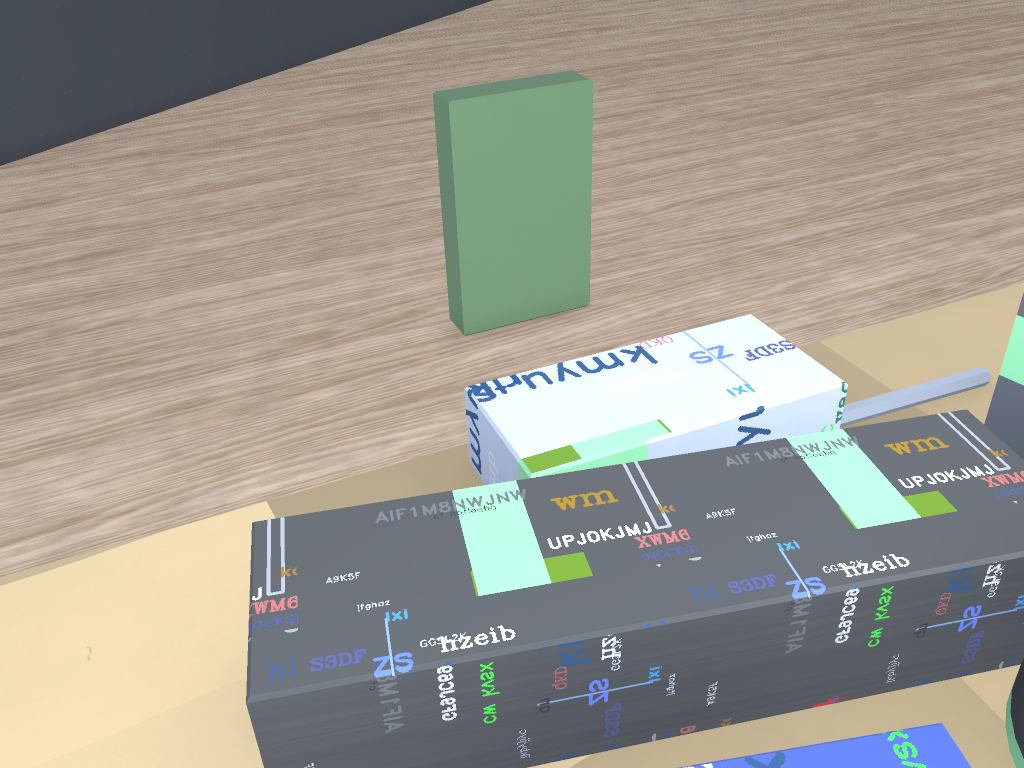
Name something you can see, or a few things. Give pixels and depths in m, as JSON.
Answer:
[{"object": "box", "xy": [651, 402], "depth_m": 0.246}]

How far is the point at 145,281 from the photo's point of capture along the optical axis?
1.926m

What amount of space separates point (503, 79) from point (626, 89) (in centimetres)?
43.4

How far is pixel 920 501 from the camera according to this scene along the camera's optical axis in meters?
0.197

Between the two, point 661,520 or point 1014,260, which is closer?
point 661,520

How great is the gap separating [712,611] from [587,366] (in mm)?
102

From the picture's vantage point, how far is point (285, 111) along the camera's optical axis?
2924mm

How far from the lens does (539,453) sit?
0.751 feet

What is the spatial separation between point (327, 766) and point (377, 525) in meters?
0.048

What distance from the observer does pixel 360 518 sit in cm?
19.8

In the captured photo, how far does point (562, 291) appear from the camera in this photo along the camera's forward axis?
1733 millimetres

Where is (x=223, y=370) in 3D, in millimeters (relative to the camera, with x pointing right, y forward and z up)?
(-501, 1619, 23)

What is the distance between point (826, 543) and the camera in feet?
0.613

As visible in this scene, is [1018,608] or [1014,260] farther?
[1014,260]

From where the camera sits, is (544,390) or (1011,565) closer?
(1011,565)

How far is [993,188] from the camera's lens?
2214 mm

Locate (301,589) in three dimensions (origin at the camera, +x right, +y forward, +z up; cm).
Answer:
(-4.1, 18.0, -4.0)
